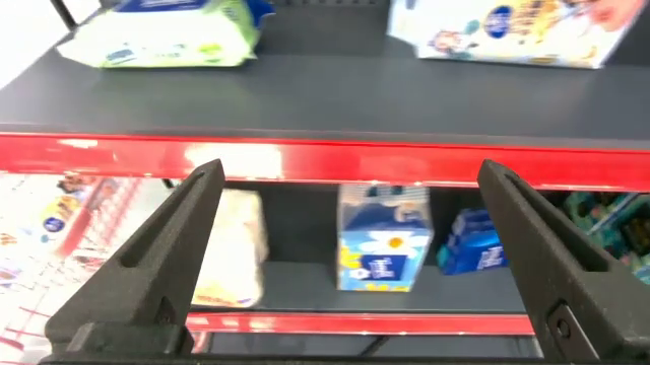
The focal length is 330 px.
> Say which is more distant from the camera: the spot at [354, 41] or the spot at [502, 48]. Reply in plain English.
The more distant is the spot at [354, 41].
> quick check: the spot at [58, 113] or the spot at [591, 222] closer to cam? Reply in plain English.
That's the spot at [58, 113].
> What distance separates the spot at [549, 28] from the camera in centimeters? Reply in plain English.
Roughly 35 cm.
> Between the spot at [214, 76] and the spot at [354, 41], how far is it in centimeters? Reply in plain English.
About 18 cm, straight-line.
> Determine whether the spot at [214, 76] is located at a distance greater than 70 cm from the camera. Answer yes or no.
No.
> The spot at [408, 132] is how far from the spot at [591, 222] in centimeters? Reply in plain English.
About 58 cm apart.
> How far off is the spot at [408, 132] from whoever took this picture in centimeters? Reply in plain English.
Maybe 30 cm.
